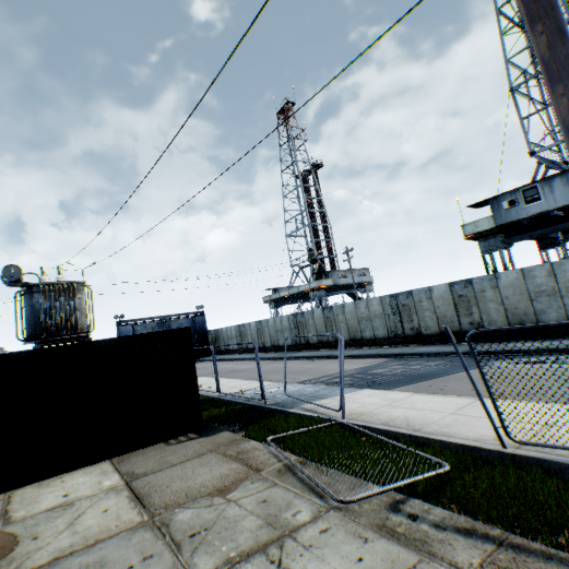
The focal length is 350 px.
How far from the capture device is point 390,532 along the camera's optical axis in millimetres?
4400

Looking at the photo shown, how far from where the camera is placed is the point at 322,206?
52.1m

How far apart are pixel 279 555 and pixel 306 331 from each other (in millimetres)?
27249

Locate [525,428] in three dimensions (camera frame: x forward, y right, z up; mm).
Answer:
(6956, 4458, -2664)

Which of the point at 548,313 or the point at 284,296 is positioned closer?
the point at 548,313

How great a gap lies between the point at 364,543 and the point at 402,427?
13.4 ft

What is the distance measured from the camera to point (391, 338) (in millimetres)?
24257

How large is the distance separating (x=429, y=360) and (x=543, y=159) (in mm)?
15890

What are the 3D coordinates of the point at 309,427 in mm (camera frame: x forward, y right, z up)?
(8754, 577, -3471)

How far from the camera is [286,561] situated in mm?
4108

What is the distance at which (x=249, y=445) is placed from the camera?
327 inches

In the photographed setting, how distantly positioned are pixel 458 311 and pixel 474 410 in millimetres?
13272

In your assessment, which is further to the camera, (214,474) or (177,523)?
(214,474)

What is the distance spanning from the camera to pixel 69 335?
1678 centimetres

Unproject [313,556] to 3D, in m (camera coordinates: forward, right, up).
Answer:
(4.14, 0.32, -3.07)

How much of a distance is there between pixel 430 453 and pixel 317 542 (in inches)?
116

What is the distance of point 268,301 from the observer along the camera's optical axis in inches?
2027

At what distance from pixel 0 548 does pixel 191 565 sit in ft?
11.1

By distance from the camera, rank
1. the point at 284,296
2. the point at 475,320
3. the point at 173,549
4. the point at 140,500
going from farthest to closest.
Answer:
1. the point at 284,296
2. the point at 475,320
3. the point at 140,500
4. the point at 173,549

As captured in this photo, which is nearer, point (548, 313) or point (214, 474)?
point (214, 474)

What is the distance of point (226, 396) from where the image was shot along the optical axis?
1493cm

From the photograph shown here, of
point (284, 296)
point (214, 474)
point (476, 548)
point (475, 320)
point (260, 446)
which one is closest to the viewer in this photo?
point (476, 548)

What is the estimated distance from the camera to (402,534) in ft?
14.2
